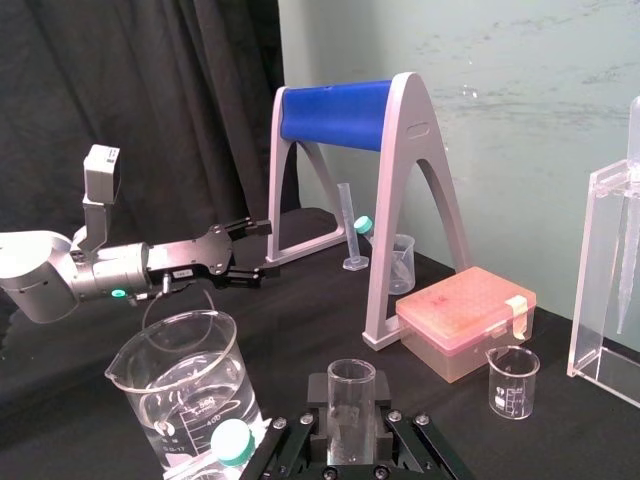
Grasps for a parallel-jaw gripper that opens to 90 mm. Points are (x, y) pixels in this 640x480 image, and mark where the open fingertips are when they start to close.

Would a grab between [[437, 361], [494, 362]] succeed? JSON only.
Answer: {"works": false, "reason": "finger_hits_object"}

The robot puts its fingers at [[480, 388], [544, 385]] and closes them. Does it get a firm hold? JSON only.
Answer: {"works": true}

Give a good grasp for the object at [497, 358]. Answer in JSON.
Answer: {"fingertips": [[472, 380], [552, 393]]}

